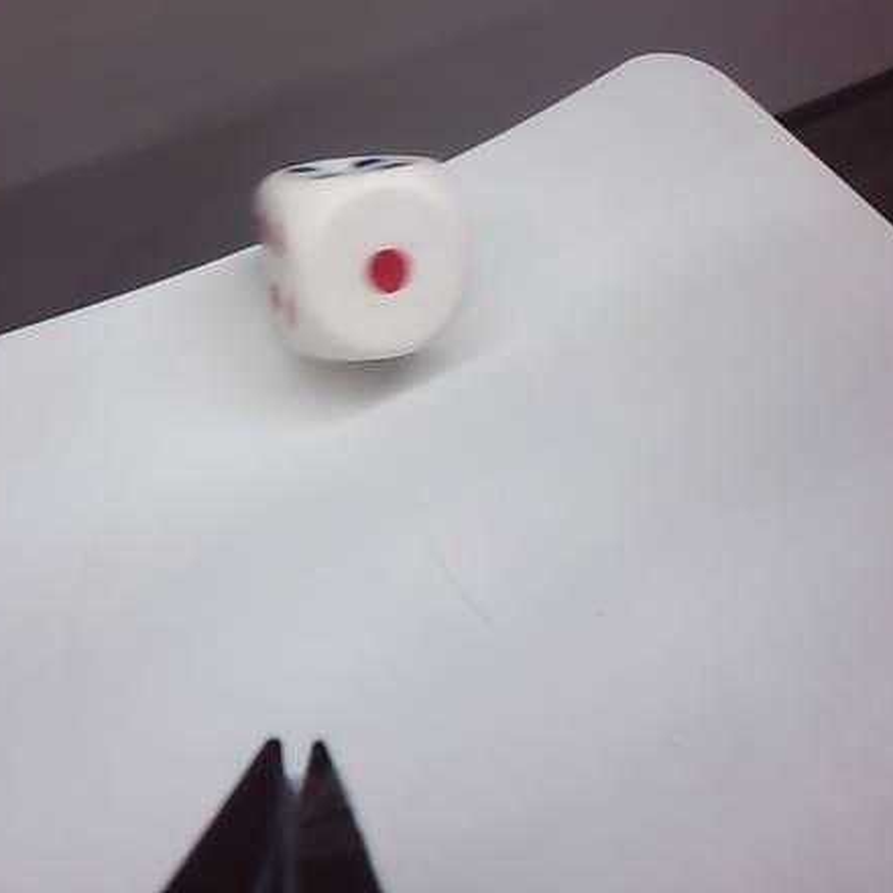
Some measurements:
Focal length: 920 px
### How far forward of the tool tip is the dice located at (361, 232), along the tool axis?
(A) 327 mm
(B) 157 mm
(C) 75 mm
(A) 327 mm

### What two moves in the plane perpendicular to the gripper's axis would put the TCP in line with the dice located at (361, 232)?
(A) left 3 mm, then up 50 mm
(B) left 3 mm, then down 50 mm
(B) left 3 mm, then down 50 mm

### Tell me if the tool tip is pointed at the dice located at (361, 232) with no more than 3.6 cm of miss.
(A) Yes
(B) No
(B) No

